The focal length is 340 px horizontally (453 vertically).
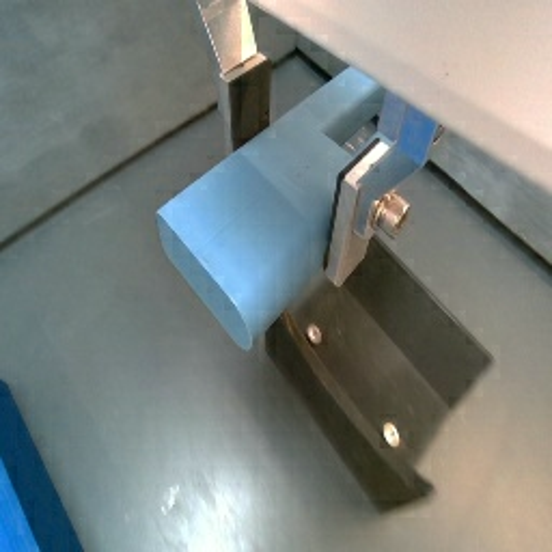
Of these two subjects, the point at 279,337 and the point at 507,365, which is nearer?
the point at 279,337

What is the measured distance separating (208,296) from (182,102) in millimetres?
287

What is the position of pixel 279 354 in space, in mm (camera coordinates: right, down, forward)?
(7, 43, 252)

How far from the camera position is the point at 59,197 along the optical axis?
1.044 feet

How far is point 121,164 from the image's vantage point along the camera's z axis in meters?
0.344

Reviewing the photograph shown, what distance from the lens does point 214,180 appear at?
138 mm

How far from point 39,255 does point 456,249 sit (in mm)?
380

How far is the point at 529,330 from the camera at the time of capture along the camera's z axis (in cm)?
27.6

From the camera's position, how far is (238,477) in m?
0.230

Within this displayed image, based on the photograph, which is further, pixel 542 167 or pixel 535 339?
pixel 535 339

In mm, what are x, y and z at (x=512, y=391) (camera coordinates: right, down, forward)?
(185, 65, 256)

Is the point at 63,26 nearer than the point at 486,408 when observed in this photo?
No

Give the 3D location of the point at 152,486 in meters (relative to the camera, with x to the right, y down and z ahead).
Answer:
(-0.080, 0.106, 0.228)

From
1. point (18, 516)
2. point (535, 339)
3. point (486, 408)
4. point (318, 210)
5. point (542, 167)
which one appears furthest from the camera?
point (535, 339)

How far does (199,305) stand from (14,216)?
0.184 metres

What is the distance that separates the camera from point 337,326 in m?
0.269

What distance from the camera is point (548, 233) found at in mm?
294

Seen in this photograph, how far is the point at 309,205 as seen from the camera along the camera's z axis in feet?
0.440

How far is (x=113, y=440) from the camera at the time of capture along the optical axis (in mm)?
239

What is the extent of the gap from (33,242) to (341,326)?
28.3 cm

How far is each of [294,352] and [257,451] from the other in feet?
0.211

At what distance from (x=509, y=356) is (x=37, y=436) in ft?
1.186

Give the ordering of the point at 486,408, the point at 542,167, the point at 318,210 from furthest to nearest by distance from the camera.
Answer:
the point at 486,408
the point at 318,210
the point at 542,167
